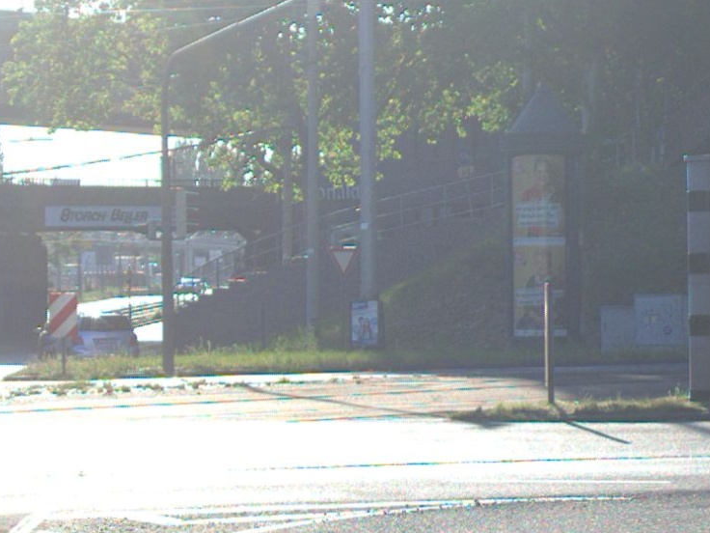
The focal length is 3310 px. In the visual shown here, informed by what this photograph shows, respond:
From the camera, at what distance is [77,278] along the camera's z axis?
57.3 m

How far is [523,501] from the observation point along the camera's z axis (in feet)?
68.8

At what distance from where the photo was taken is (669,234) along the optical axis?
246 feet

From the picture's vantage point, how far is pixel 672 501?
69.0ft

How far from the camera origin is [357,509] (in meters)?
20.6

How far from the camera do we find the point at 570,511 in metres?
20.4

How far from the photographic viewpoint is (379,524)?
63.9ft

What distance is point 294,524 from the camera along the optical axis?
1954 centimetres

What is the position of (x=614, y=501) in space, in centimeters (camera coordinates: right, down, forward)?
(168, 151, 2128)

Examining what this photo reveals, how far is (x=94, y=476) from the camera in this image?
79.1 feet

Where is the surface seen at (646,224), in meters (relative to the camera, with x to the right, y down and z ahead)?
(6.64, -0.96, 75.33)
